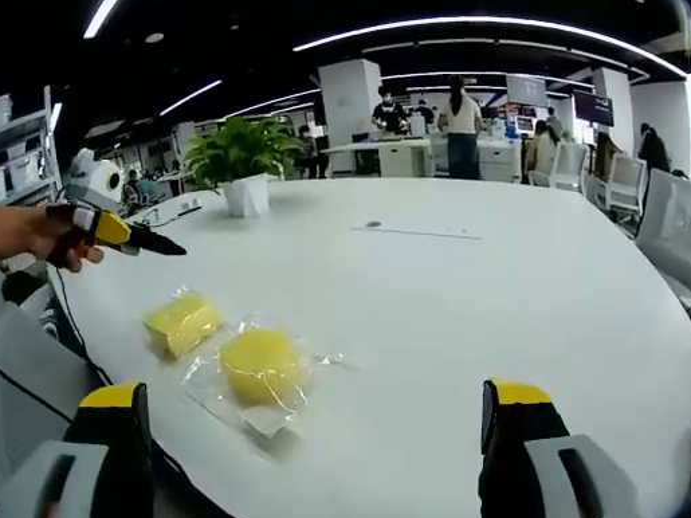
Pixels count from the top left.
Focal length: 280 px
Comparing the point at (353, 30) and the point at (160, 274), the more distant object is the point at (353, 30).
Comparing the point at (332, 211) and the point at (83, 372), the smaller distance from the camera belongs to the point at (83, 372).
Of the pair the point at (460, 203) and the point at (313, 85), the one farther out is the point at (313, 85).
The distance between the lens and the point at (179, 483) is 14.5 centimeters.
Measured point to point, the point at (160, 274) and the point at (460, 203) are 86.6 centimeters apart.
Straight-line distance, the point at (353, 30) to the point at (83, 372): 440.9 centimeters.
